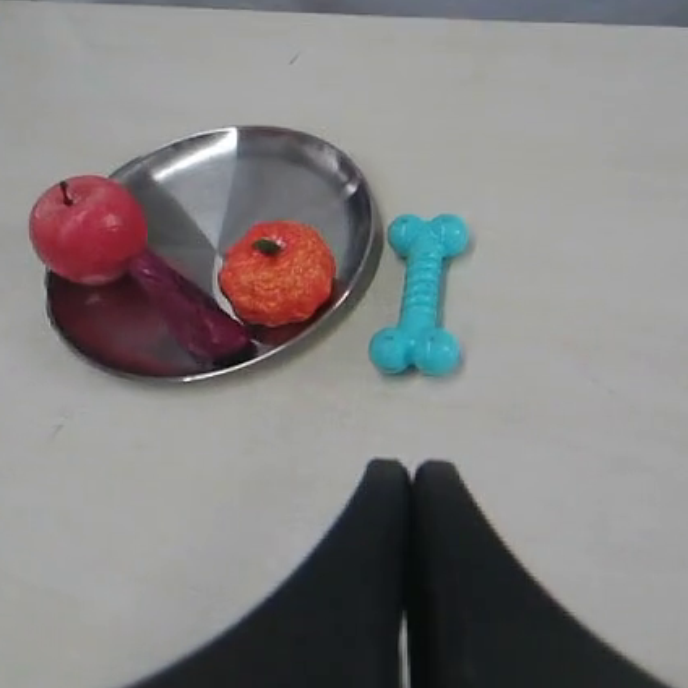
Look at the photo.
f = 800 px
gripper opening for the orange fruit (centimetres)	8.2
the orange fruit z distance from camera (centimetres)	54.2
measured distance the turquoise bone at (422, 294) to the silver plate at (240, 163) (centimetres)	23.7
